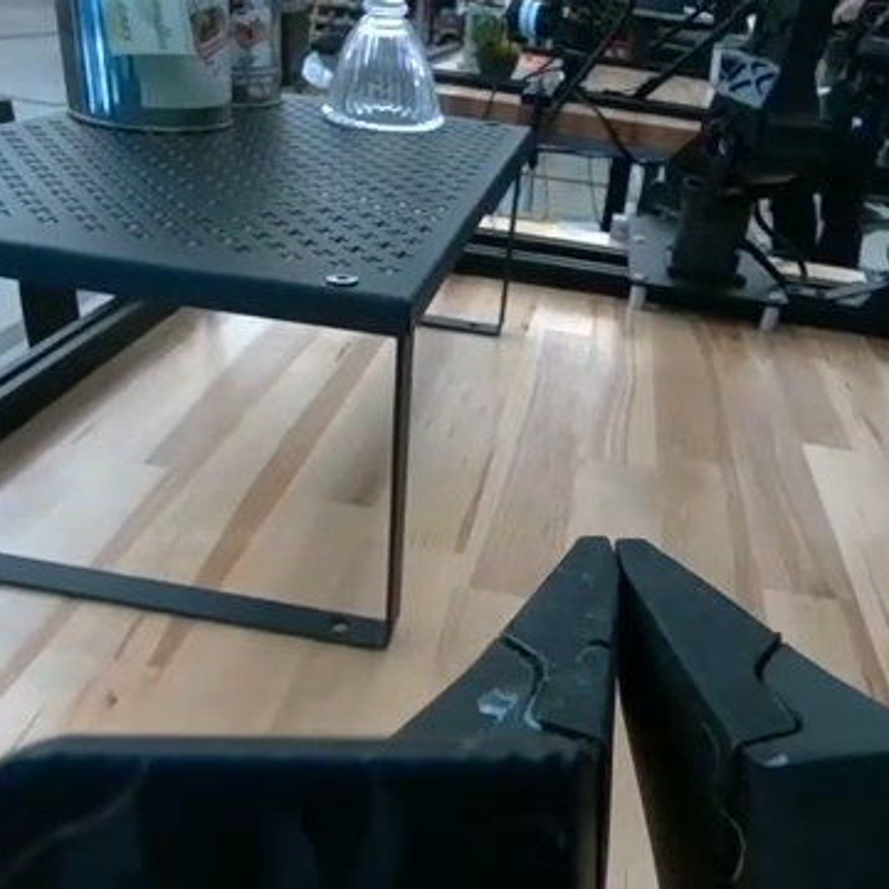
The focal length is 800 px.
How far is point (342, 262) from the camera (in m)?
0.253
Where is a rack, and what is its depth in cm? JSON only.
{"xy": [166, 183], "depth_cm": 30.4}
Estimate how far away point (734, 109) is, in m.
0.579
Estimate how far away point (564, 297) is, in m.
0.648
